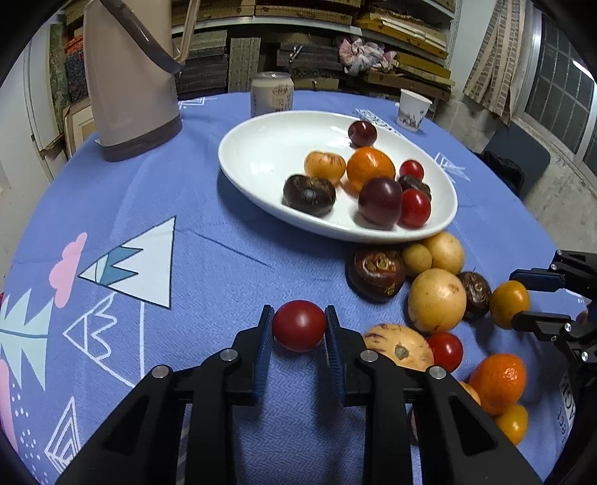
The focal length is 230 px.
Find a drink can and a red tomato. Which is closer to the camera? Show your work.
Drink can: at (271, 93), depth ≈ 26.2 cm
Red tomato: at (299, 328), depth ≈ 10.7 cm
Compare the depths: 10.7 < 26.2
Closer: red tomato
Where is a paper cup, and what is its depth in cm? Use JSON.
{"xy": [412, 110], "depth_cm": 36.9}
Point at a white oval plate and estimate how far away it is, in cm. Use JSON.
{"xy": [269, 149], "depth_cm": 25.1}
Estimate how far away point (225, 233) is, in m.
0.178
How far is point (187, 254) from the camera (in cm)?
16.3
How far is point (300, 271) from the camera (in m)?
0.163
